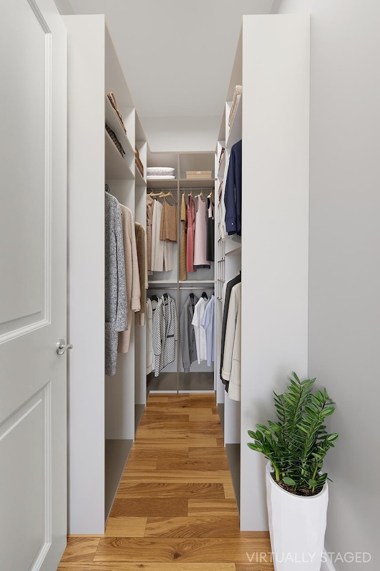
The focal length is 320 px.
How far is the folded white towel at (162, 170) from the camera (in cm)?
317.4
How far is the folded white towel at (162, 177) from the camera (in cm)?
317.2
